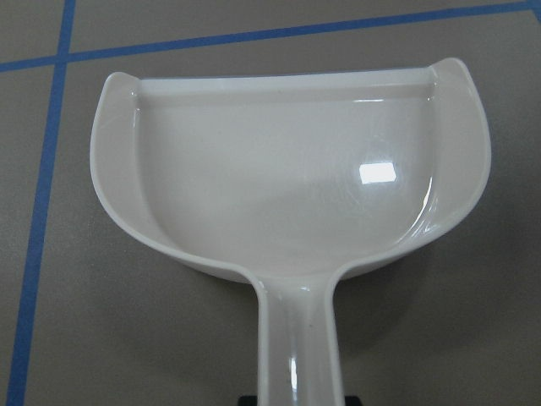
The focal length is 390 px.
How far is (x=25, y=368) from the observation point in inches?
8.73

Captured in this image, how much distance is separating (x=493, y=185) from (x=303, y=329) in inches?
7.09

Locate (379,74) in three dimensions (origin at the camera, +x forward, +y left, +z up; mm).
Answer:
(268, -74, 89)

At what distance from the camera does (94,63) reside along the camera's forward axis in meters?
0.318

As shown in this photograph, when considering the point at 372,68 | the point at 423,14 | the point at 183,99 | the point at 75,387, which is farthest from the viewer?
the point at 423,14

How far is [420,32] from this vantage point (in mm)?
318

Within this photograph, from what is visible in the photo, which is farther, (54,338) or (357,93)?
(357,93)

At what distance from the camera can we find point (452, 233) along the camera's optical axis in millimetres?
246

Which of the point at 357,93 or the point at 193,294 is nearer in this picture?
the point at 193,294

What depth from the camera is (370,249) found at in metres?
0.232

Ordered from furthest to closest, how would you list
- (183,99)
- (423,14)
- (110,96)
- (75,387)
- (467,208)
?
1. (423,14)
2. (183,99)
3. (110,96)
4. (75,387)
5. (467,208)

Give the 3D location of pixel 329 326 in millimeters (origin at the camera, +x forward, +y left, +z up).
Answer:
(147, -22, -45)

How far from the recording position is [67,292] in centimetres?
23.9

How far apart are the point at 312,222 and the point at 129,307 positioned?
0.396 feet

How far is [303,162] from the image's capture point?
25.6 cm

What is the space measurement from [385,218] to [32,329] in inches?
8.69

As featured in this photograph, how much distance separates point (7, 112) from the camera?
0.984ft

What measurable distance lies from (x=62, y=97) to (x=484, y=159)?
0.297 m

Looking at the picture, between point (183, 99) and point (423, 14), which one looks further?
point (423, 14)

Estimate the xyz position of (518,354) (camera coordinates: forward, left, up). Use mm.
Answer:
(215, -136, -82)

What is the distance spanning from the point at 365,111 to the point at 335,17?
0.112 metres

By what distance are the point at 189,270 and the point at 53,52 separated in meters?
0.226

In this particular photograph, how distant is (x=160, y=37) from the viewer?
0.326m
